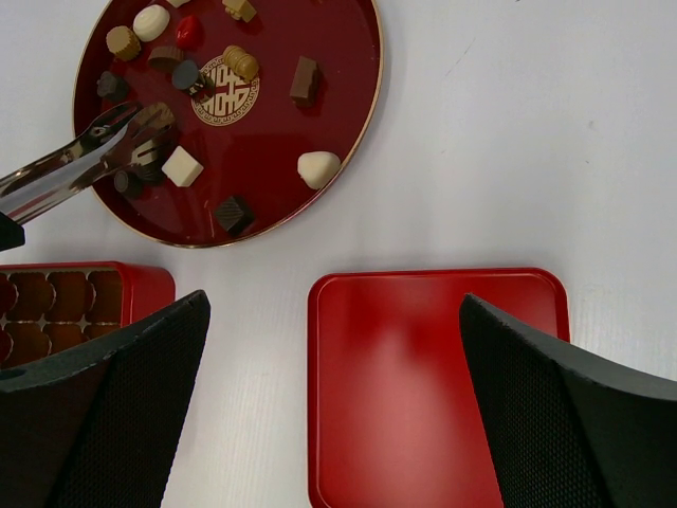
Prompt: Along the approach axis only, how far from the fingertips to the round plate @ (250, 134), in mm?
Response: Something like 231mm.

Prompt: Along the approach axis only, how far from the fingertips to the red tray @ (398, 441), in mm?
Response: Something like 6mm.

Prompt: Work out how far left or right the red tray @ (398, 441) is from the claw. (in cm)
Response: Should be 4.5cm to the right.

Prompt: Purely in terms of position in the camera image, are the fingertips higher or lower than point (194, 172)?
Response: In the camera image, the fingertips appear lower than point (194, 172).

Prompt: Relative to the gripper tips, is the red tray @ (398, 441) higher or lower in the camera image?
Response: In the camera image, the red tray @ (398, 441) appears lower than the gripper tips.

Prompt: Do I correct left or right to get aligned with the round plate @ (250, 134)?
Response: Confirmed: left.

